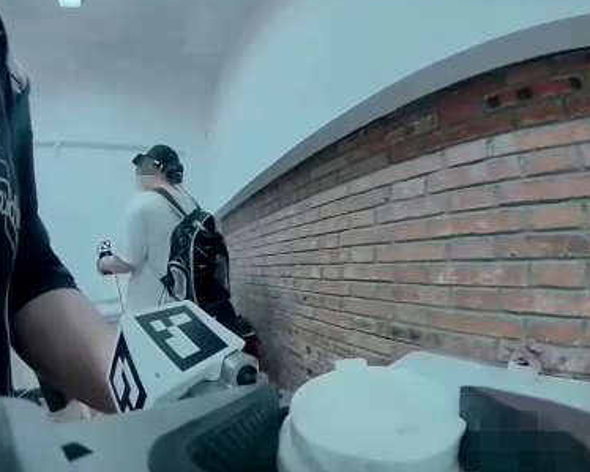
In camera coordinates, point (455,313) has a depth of 44.7 cm.
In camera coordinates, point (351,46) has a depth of 61.9 cm.
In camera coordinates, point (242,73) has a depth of 157.2 cm.
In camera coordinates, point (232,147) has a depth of 154.6 cm.
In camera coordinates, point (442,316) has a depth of 47.4 cm.
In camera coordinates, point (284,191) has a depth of 120.9 cm.
